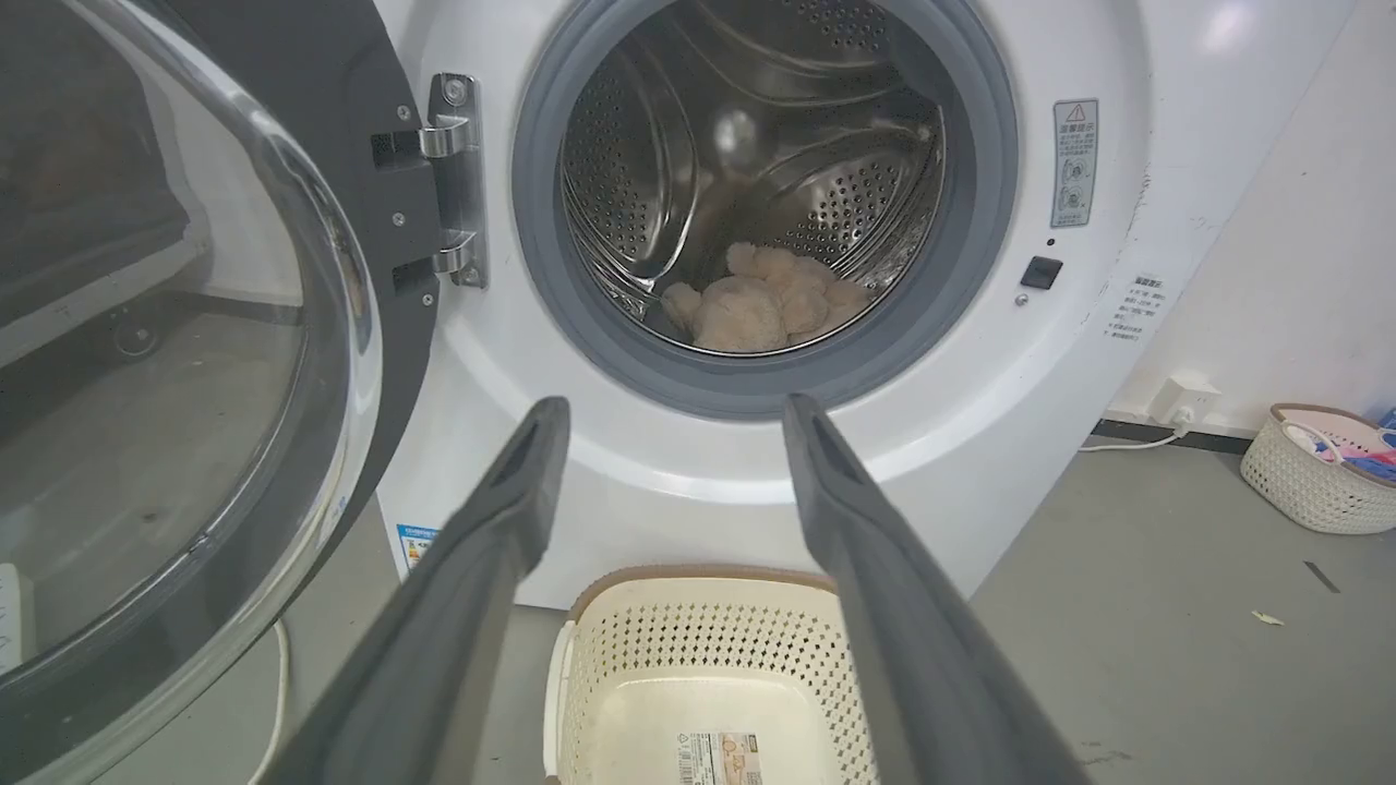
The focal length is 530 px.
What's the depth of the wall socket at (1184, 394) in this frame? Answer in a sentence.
In camera coordinates, the wall socket at (1184, 394) has a depth of 99 centimeters.
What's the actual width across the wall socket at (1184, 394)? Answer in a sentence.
The physical width of the wall socket at (1184, 394) comes out to 10 centimeters.
